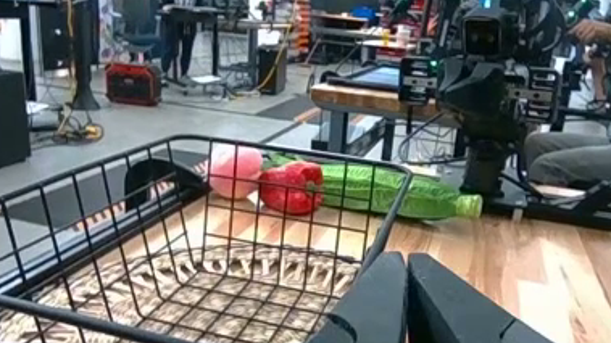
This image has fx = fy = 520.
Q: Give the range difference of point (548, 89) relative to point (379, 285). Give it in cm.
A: Point (548, 89) is farther from the camera than point (379, 285) by 44.6 centimetres.
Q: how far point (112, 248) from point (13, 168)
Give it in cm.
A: The segment joining point (112, 248) and point (13, 168) has a length of 319.7 centimetres.
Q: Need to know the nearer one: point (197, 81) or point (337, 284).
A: Of point (197, 81) and point (337, 284), the shallower in depth is point (337, 284).
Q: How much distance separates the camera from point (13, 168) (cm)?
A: The distance from the camera to point (13, 168) is 334.5 centimetres.
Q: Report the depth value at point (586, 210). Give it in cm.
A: Along the camera's viewing axis, point (586, 210) is 68.3 centimetres out.
